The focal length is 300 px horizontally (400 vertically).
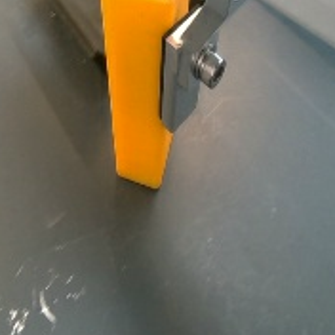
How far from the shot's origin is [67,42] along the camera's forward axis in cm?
23.2

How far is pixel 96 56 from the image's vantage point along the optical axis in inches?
7.18

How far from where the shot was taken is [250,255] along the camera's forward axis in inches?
6.98

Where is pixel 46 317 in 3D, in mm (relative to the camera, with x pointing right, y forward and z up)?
(-63, 152, -58)

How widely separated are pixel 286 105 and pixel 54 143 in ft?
0.56

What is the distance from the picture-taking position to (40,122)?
0.652 feet

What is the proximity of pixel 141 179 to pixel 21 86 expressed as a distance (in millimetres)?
108

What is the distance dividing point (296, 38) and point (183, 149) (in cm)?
13.5

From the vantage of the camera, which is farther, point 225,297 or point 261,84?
point 261,84

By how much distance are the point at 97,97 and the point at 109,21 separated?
0.10 meters

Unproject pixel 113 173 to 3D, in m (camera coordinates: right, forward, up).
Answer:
(-0.035, 0.189, -0.003)

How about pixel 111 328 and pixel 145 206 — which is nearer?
pixel 111 328

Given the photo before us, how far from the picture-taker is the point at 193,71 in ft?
0.38

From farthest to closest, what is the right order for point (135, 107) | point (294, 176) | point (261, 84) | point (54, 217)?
point (261, 84)
point (294, 176)
point (54, 217)
point (135, 107)

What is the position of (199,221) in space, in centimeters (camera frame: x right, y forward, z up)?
(1.8, 18.2, -2.4)

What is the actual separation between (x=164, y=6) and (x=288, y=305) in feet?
0.44

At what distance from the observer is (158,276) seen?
0.547 feet

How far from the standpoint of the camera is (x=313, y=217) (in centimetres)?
19.2

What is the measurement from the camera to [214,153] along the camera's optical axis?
0.20m

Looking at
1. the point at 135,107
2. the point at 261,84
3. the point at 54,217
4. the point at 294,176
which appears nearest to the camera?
the point at 135,107

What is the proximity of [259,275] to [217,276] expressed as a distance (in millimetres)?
24

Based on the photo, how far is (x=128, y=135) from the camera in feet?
0.54

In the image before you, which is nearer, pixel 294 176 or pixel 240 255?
pixel 240 255
